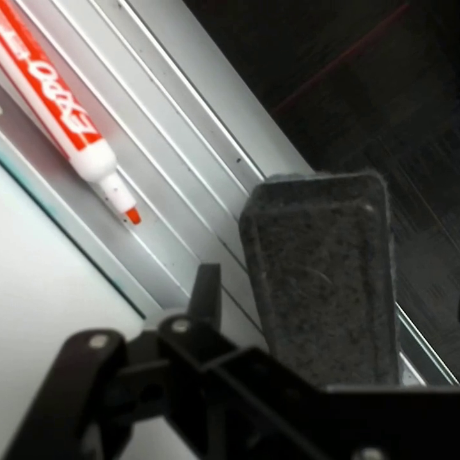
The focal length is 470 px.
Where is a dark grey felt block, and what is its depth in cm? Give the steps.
Location: (318, 275)
Opposite edges: (251, 285), (393, 277)
Span in pixels = √((393 - 251)² + (285 - 277)²) = 142 px
Actual span ≈ 5.2 cm
Depth = focal length × actual span / span in pixels = 470 × 5.2 / 142 = 17.2 cm
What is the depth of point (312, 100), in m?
1.228
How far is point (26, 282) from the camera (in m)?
0.156
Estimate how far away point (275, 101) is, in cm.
123.8
